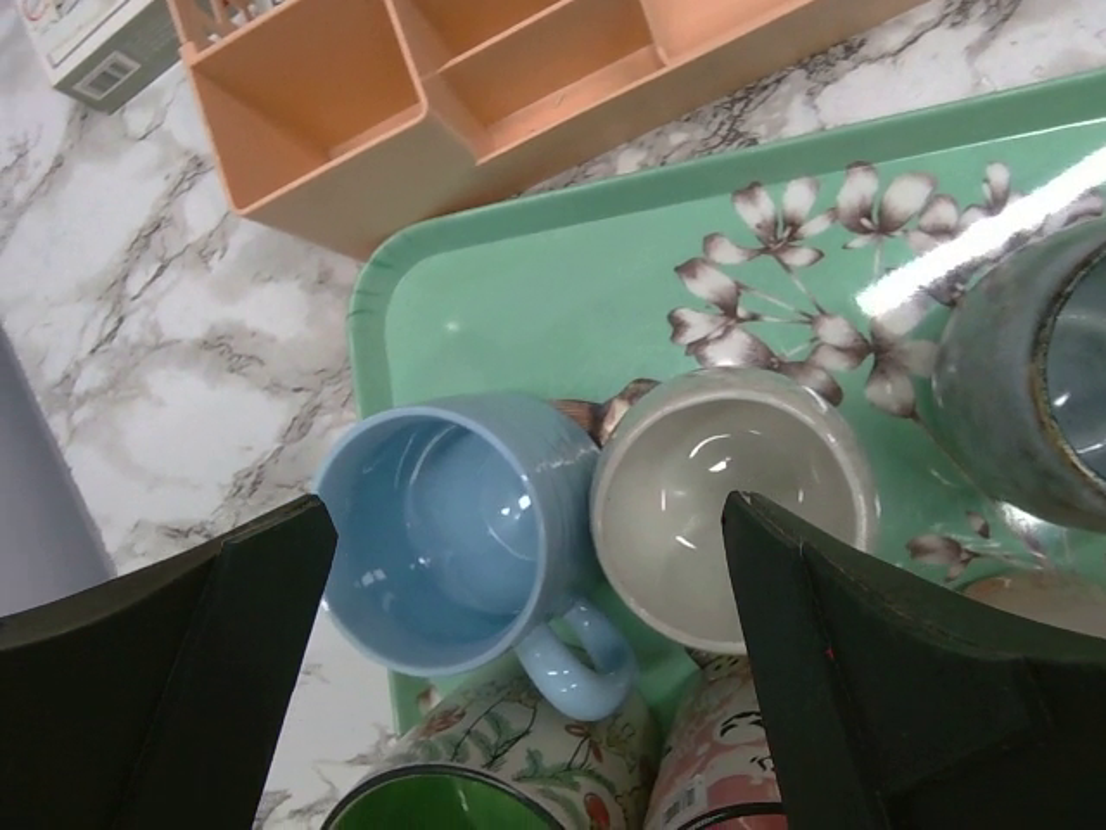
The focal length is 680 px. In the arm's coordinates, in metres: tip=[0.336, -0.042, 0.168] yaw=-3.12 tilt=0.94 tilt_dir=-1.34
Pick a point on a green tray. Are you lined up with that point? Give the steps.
Green tray: pixel (546, 294)
Spot straight below the gripper: (588, 491)
Error right in the image ≈ -0.038 m
Error up in the image ≈ 0.082 m
Image right, in the arm's axes = (cos(yaw), sin(yaw)) = (cos(-3.12), sin(-3.12)) = (-1.000, -0.022)
Image up, in the arm's axes = (-sin(yaw), cos(yaw)) = (0.022, -1.000)
Move = error right * image right + error up * image up = -0.038 * (-1.000, -0.022) + 0.082 * (0.022, -1.000) = (0.040, -0.081) m
New position = tip + move = (0.336, -0.042) + (0.040, -0.081) = (0.376, -0.123) m
Distance to move = sqrt(0.040^2 + (-0.081)^2) = 0.090 m
Lined up (within 0.02 m)? 0.090 >= 0.02, so no
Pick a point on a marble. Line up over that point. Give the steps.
Marble: pixel (175, 327)
Spot straight below the gripper: (588, 491)
Error right in the image ≈ -0.246 m
Error up in the image ≈ 0.079 m
Image right, in the arm's axes = (cos(yaw), sin(yaw)) = (cos(-3.12), sin(-3.12)) = (-1.000, -0.022)
Image up, in the arm's axes = (-sin(yaw), cos(yaw)) = (0.022, -1.000)
Move = error right * image right + error up * image up = -0.246 * (-1.000, -0.022) + 0.079 * (0.022, -1.000) = (0.248, -0.074) m
New position = tip + move = (0.336, -0.042) + (0.248, -0.074) = (0.584, -0.116) m
Distance to move = sqrt(0.248^2 + (-0.074)^2) = 0.259 m
Already lined up (within 0.02 m)? 0.259 >= 0.02, so no
